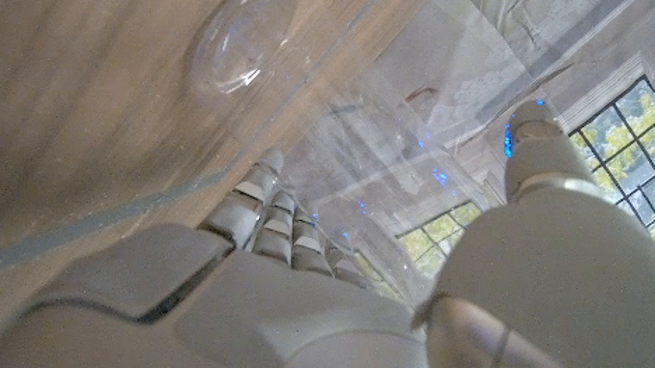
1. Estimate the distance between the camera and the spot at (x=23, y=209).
12 centimeters
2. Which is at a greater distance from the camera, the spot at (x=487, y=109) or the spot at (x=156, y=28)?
the spot at (x=487, y=109)
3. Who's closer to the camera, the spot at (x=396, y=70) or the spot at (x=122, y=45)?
the spot at (x=122, y=45)
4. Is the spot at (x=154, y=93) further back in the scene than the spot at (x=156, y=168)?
no
